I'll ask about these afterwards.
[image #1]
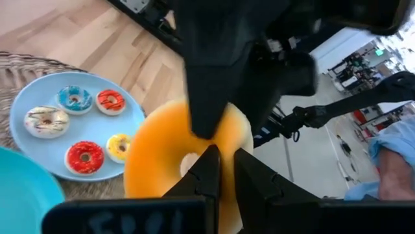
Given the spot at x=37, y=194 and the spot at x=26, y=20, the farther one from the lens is the spot at x=26, y=20.
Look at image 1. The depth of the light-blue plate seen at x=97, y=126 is three hundred forty-one millimetres.
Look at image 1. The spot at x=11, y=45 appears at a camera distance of three hundred nineteen millimetres.
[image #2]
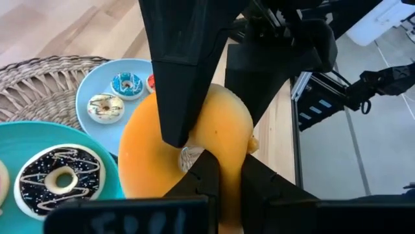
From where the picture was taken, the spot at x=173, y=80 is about eighty-eight millimetres away.
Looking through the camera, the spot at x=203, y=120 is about ninety-four millimetres away.
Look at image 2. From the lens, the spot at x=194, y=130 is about ninety-nine millimetres away.
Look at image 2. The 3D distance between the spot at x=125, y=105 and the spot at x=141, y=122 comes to two hundred thirty-eight millimetres.
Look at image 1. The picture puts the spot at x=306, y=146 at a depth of two thousand nine hundred ninety millimetres.
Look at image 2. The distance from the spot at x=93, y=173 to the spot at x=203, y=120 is two hundred two millimetres.
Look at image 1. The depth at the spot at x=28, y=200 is two hundred forty-two millimetres.
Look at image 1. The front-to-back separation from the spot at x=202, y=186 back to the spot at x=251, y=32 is thirty-six millimetres.
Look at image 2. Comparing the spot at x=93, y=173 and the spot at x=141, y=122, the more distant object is the spot at x=93, y=173.
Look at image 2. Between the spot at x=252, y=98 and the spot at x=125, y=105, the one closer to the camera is the spot at x=252, y=98.
